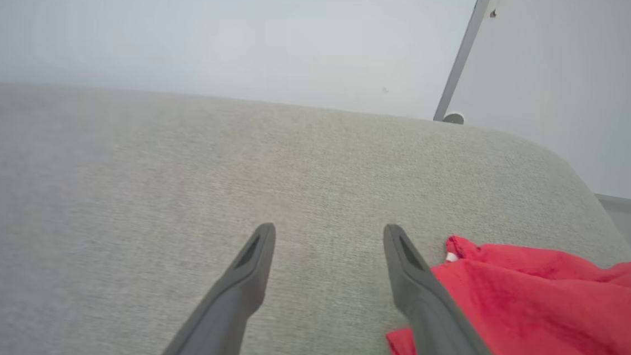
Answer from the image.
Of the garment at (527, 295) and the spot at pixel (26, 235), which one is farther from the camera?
spot at pixel (26, 235)
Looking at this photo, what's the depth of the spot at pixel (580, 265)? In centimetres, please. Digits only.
16.9
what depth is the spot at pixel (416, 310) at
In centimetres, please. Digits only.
7.5
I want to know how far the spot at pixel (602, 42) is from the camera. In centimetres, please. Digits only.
38.8
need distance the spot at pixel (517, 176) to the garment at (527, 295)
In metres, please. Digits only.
0.182
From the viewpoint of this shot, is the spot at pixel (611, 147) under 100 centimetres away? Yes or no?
Yes
